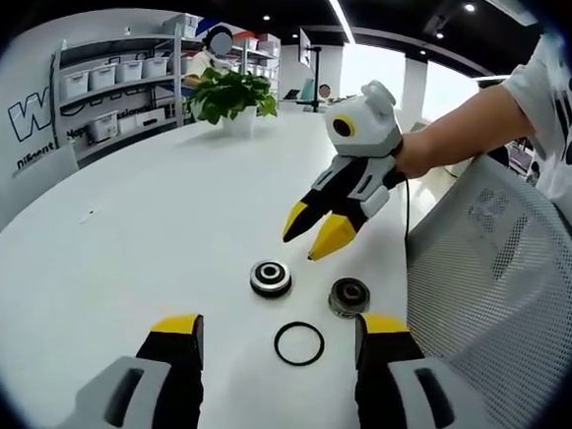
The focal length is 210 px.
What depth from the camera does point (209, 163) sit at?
0.527m

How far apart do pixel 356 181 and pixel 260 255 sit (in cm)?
15.1

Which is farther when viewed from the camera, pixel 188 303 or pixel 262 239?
pixel 262 239

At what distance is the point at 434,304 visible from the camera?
0.600 ft

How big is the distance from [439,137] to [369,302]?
0.230 metres

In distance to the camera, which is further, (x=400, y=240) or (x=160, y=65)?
(x=160, y=65)

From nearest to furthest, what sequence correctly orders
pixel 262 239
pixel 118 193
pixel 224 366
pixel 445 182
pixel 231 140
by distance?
pixel 224 366, pixel 262 239, pixel 118 193, pixel 231 140, pixel 445 182

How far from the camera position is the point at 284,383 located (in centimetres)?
12.9

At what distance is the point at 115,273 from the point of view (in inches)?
7.98

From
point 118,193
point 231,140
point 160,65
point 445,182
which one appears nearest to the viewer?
point 118,193

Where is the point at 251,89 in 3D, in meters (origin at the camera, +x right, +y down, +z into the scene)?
(-0.131, -0.473, 0.676)

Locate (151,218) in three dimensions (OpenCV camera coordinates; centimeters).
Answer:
(-23.3, 0.6, 30.7)

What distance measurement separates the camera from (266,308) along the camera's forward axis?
0.193 m

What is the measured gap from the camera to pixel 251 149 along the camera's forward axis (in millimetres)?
639

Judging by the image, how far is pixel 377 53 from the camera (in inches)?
149.26

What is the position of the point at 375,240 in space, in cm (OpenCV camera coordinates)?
(13.3, 3.8, 28.8)

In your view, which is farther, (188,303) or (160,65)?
(160,65)

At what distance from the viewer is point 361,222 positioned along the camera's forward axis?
7.32 inches

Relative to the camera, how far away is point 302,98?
1882mm

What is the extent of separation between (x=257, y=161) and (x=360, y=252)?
37.7 cm

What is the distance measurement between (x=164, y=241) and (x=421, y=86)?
603.6 centimetres

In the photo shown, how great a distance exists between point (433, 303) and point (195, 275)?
0.286 meters

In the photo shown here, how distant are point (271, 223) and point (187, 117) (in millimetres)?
2576
